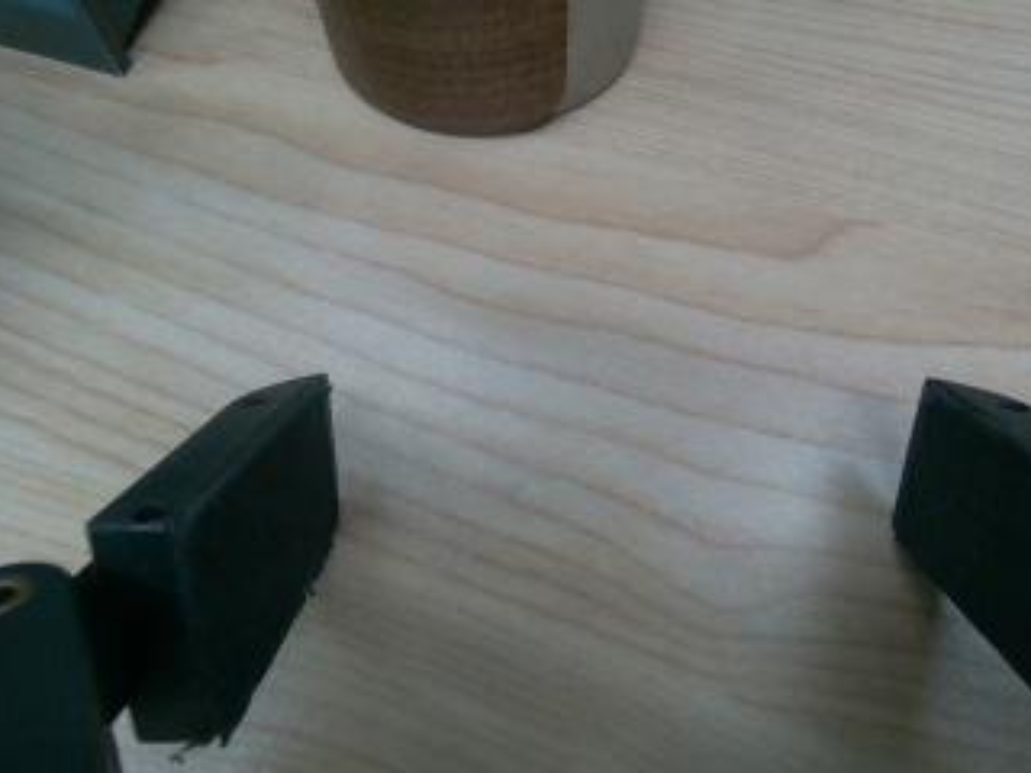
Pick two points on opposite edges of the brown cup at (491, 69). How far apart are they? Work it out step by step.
True size ≈ 5.6 cm
Opposite edges: (339, 69), (623, 69)
Size in pixels = 623 - 339 = 284 px
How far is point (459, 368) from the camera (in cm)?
11.3
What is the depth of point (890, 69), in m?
0.144
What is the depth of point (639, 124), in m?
0.138
